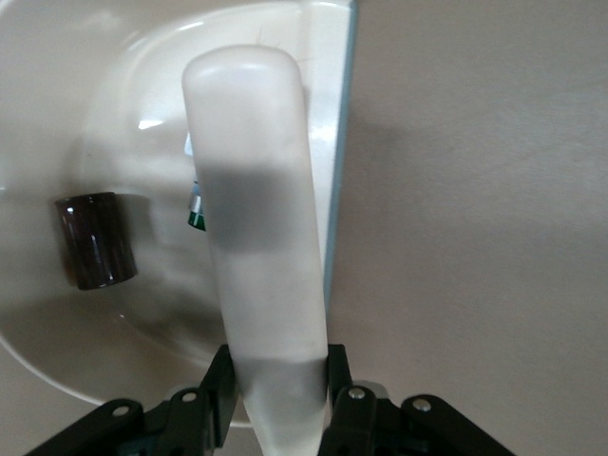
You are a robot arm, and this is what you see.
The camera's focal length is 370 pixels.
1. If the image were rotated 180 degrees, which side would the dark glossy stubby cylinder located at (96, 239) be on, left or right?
Right.
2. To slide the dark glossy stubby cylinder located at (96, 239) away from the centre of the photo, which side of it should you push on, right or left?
Right.
